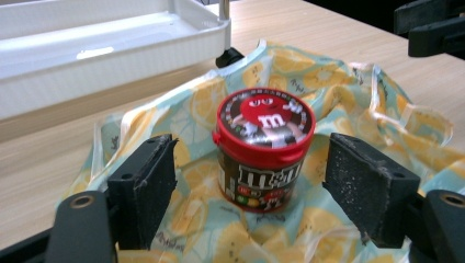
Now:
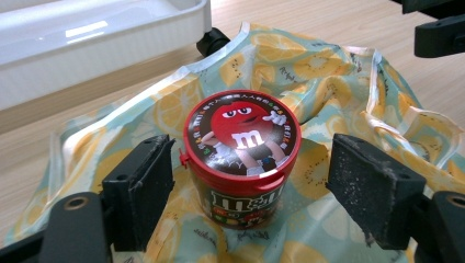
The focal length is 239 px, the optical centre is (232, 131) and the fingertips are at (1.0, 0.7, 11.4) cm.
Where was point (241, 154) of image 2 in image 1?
[267, 131]
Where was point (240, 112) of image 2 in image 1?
[264, 102]
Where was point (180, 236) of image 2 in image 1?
[207, 211]
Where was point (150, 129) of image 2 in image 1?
[186, 117]
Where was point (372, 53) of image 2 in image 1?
[371, 67]
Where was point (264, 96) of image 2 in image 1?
[282, 92]
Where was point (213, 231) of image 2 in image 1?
[236, 209]
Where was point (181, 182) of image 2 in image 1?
[204, 173]
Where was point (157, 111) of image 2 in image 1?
[193, 101]
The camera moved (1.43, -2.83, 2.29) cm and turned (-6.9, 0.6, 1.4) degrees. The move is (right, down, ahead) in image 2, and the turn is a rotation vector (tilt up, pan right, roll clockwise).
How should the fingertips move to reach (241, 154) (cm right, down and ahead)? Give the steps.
Same point in image 1: (267, 131)
Lens distortion: small
Without the rotation = (267, 131) rotated by (6.9, -0.6, -1.4) degrees = (264, 101)
Shift in y = 101 - 154 = -53 px
Pixels from centre = 101 - 131 = -30 px
Depth = (focal length * move down - pixels from centre * move ahead) / shift = (239 * (-2.83) - (-30) * 2.29) / (-53) = (-676.37 - (-68.7)) / (-53) = -607.67 / (-53) = 11.5 cm
Right of the camera = (x - centre x) * depth / focal length = (241 - 232) * 11.5 / 239 = 0.4 cm
Down from the camera = (y - centre y) * depth / focal length = (154 - 131) * 11.5 / 239 = 1.1 cm
Offset = (right, down, depth) - fingertips = (0.4, 1.1, 11.5) - (1.0, 0.7, 11.4) = (-0.6, 0.4, 0.1) cm
Between the fingers? yes
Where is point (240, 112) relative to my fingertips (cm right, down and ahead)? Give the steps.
Same point in image 1: (264, 102)
Lens distortion: small
Without the rotation = (264, 102) rotated by (6.9, -0.6, -1.4) degrees = (261, 72)
Shift in y = 72 - 112 = -40 px
Pixels from centre = 72 - 131 = -59 px
Depth = (focal length * move down - pixels from centre * move ahead) / shift = (239 * (-2.83) - (-59) * 2.29) / (-40) = (-676.37 - (-135.11)) / (-40) = -541.26 / (-40) = 13.5 cm
Right of the camera = (x - centre x) * depth / focal length = (240 - 232) * 13.5 / 239 = 0.5 cm
Down from the camera = (y - centre y) * depth / focal length = (112 - 131) * 13.5 / 239 = -1.1 cm
Offset = (right, down, depth) - fingertips = (0.5, -1.1, 13.5) - (1.0, 0.7, 11.4) = (-0.5, -1.8, 2.1) cm
Between the fingers? no
